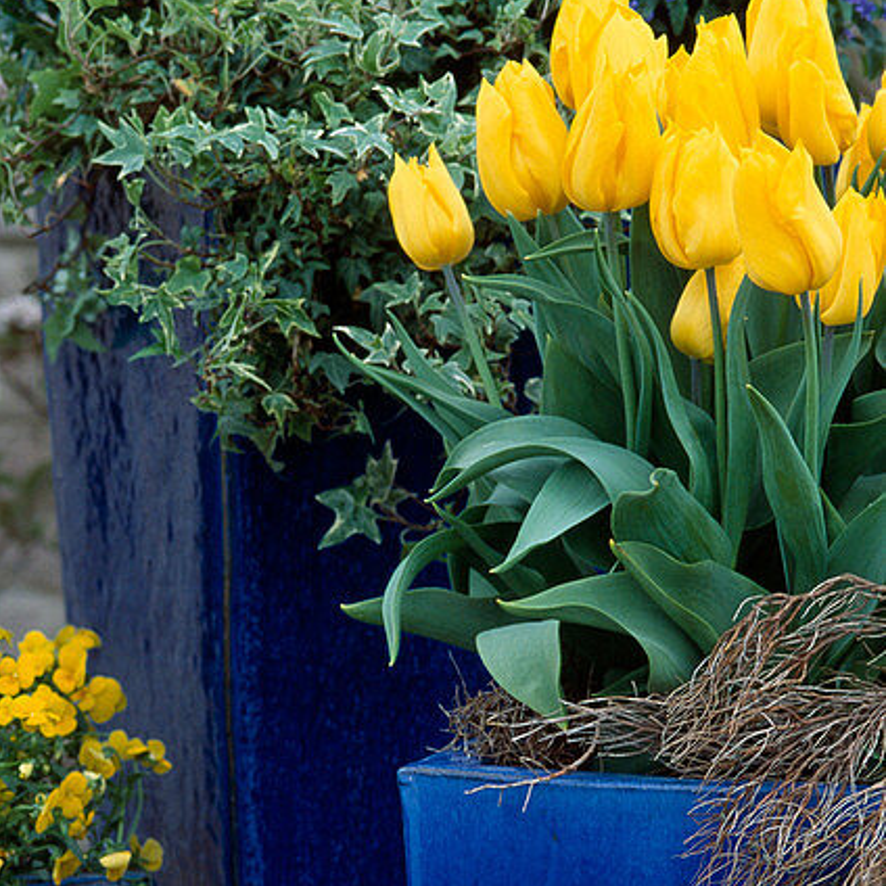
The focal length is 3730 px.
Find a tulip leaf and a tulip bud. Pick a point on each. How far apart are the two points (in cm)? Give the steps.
Tulip leaf: pixel (790, 496), depth ≈ 138.0 cm
Tulip bud: pixel (784, 220), depth ≈ 130.7 cm
Offset in the image plane ≈ 9.0 cm
Depth offset = 138.0 - 130.7 = 7.3 cm
Distance = √(offset in the image plane² + depth offset²) = √(9.0² + 7.3²) = 11.6 cm
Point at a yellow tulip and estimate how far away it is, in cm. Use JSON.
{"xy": [799, 65], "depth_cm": 135.8}
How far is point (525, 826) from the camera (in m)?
1.40
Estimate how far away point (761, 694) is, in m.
1.35
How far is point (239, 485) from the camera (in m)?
1.76
